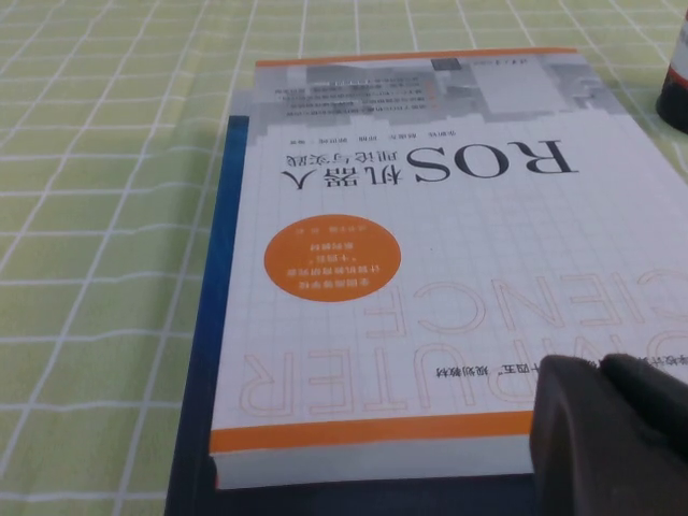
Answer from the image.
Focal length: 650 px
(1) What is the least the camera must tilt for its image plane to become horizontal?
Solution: 50 degrees
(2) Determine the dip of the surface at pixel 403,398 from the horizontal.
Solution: 2 degrees
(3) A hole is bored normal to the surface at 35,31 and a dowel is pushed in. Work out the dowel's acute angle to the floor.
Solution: 90 degrees
